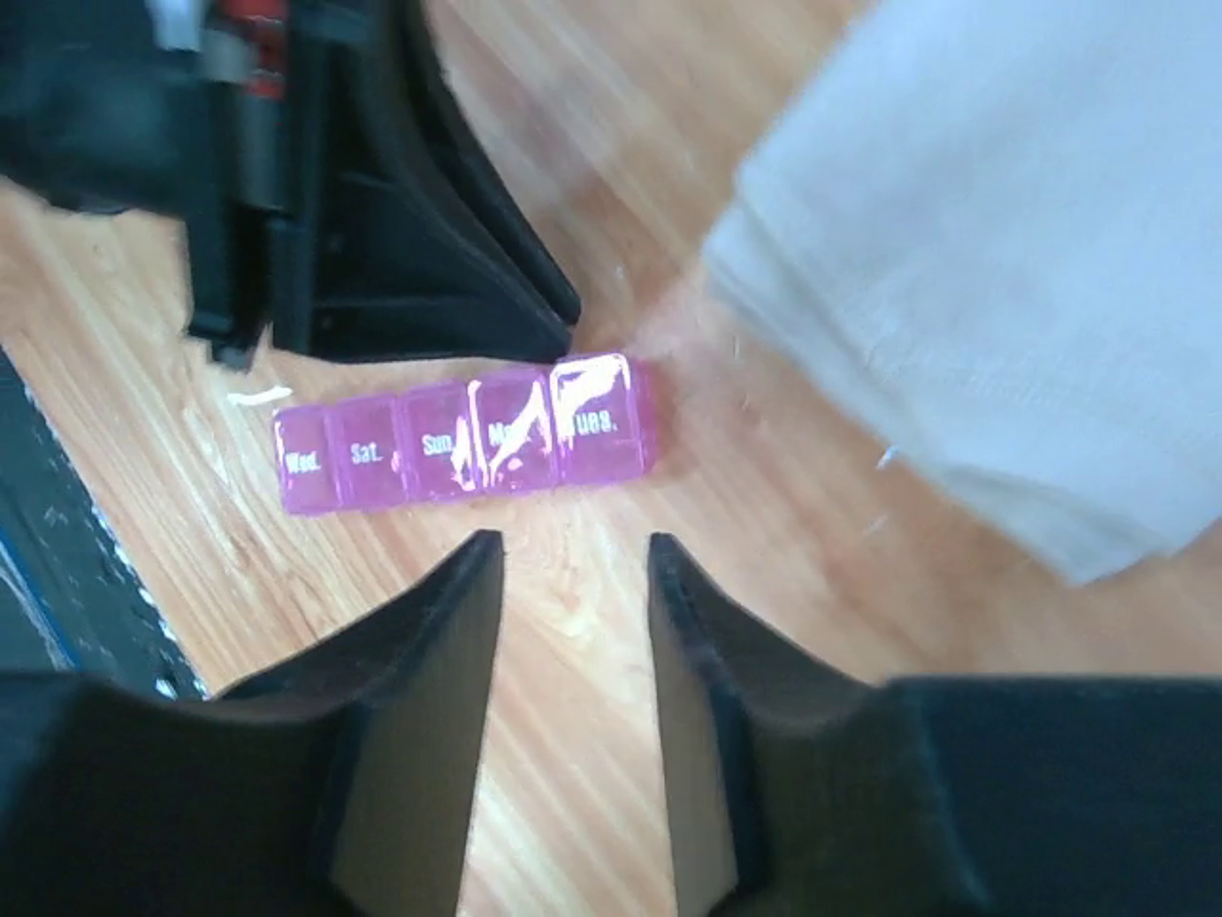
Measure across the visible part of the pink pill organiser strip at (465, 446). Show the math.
Actual span ≈ 3.8 cm
Endpoints: (458, 382), (472, 496)
Span in pixels = √((472 - 458)² + (496 - 382)²) = 115 px
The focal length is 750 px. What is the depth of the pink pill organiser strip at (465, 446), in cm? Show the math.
Depth = focal length × actual span / span in pixels = 750 × 3.8 / 115 = 24.8 cm
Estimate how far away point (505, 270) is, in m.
0.20
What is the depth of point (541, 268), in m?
0.23
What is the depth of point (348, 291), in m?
0.20
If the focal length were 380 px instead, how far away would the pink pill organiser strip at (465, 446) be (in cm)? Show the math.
Depth = focal length × actual span / span in pixels = 380 × 3.8 / 115 = 12.6 cm
